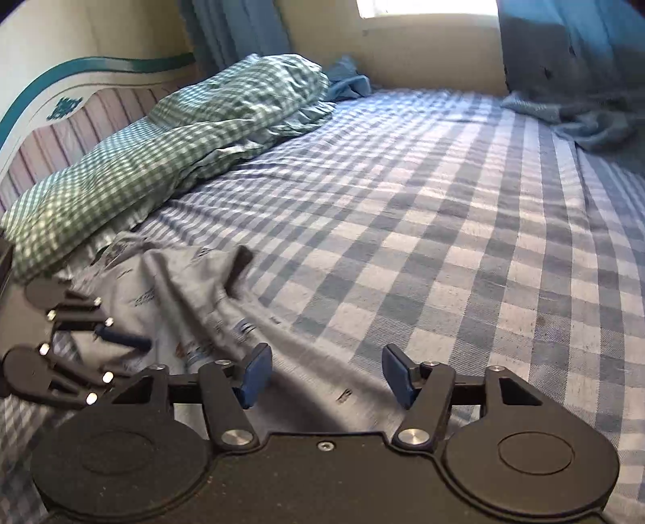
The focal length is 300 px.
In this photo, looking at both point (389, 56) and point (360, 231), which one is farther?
point (389, 56)

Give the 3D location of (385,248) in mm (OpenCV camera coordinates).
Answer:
(57, -28, 287)

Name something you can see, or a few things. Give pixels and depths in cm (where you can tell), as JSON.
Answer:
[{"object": "headboard", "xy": [52, 108]}, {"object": "pants", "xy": [193, 298], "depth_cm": 24.0}, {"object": "green checked pillow", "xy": [161, 153], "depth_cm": 46.9}, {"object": "checked sheet", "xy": [443, 225], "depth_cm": 29.4}]

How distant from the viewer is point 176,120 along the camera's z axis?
0.647 metres

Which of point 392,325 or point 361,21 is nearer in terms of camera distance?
point 392,325

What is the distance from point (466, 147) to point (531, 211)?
205mm

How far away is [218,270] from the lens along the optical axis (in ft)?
0.870

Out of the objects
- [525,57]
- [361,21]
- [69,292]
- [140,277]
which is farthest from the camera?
[361,21]

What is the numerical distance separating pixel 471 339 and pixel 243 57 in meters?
1.242

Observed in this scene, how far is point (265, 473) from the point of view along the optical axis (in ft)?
0.153

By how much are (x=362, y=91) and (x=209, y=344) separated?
91.2cm

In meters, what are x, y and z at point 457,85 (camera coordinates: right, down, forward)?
(0.422, -0.618, 0.756)

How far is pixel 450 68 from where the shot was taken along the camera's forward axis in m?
0.731

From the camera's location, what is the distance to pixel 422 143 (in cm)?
46.5

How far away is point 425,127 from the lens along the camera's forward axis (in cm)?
53.2

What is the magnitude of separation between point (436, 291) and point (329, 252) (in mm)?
114

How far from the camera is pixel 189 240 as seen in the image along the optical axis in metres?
0.387

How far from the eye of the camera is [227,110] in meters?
0.532
